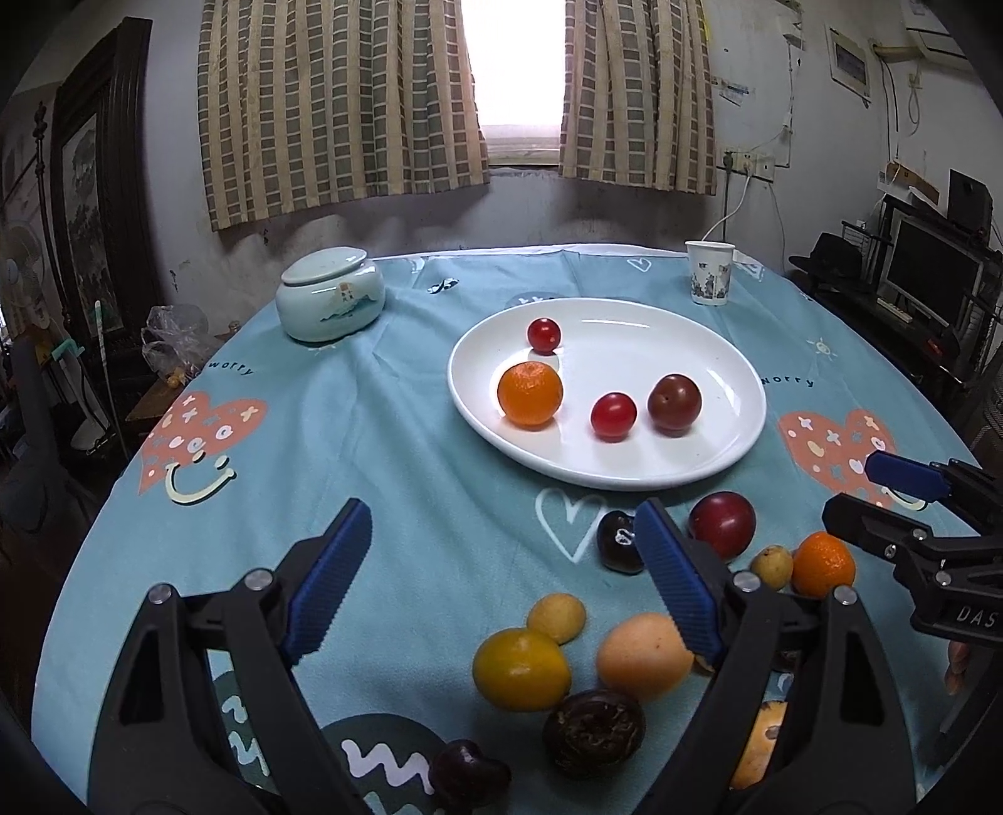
If pixel size alone were used to judge real size, would that method overestimate or underestimate the paper cup relative to the dark red fruit at [614, 414]?
a. overestimate b. underestimate
b. underestimate
Stretching a string straight from the camera to each, which of the dark red fruit at [614, 414] or the paper cup needs more string?
a. the dark red fruit b. the paper cup
b. the paper cup
Where would you grab the paper cup, its left or right side, to pull it out toward the nearest side edge of the image?
a. right b. left
a. right
Does hugging the right side of the frame give more or less clearance from the paper cup than hugging the left side?
a. less b. more
a. less
